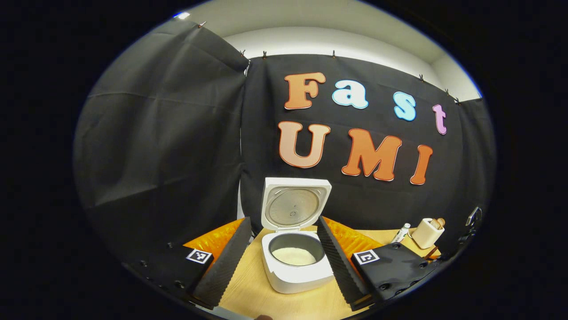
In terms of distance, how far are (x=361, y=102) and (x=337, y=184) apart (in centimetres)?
55.0

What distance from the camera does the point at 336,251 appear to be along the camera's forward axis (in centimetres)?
8.4

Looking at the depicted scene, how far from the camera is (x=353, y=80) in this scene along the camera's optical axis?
652 mm

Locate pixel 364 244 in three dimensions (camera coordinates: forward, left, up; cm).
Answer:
(8.2, -6.2, -7.5)

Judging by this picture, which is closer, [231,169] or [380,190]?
[380,190]

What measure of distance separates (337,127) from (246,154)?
61.7 centimetres

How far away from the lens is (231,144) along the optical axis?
0.871 m

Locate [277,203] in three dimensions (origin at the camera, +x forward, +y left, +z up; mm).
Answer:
(347, 22, -121)

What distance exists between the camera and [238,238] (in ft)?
0.352

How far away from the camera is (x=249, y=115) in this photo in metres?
0.874

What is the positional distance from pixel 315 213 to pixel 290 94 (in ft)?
2.435

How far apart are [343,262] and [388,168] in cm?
78.7

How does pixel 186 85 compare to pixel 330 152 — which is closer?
pixel 186 85

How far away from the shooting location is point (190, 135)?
0.536 meters

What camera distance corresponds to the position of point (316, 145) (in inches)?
29.90

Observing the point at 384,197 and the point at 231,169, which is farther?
the point at 231,169

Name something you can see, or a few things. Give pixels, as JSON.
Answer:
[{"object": "rice cooker", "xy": [297, 267]}]

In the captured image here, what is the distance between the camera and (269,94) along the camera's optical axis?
830 millimetres
